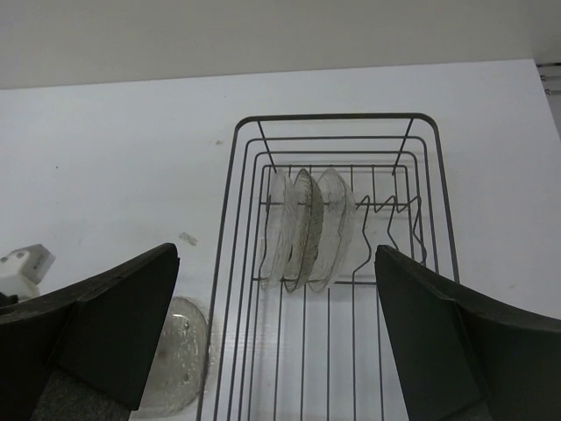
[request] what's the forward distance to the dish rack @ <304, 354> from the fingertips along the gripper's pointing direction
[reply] That'd be 2.1 in.
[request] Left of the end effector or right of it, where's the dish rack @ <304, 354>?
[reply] Right, that's it.
